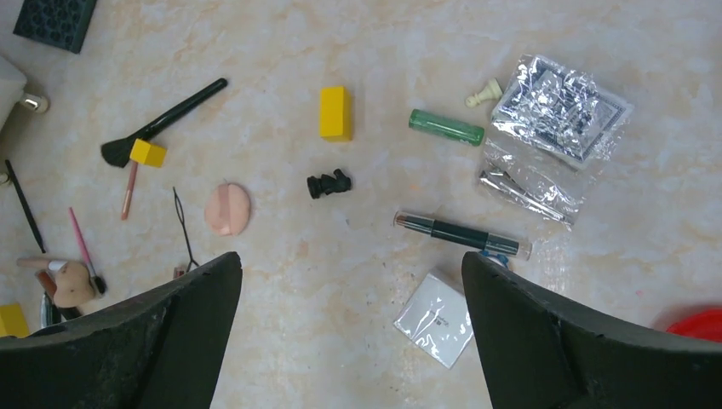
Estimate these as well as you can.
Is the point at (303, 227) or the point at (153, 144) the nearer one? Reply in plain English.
The point at (303, 227) is nearer.
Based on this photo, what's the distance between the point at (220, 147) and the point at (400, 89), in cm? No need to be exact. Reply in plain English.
Looks like 22 cm.
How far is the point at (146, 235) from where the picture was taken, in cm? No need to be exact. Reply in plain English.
45 cm or so.
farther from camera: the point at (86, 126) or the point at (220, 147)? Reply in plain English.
I think the point at (86, 126).
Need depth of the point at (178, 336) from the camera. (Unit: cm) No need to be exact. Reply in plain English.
Close to 10 cm.
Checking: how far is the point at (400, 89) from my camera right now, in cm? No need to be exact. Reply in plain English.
I'd say 37 cm.
